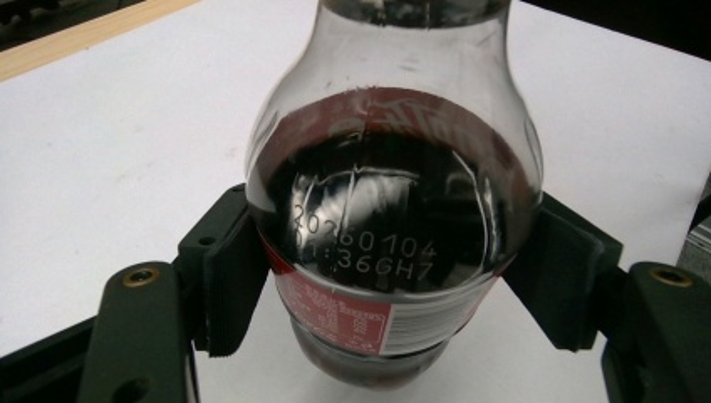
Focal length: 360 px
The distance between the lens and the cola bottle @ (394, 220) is 2.7 inches.
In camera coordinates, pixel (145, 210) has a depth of 9.4 inches.
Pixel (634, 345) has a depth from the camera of 2.6 inches.
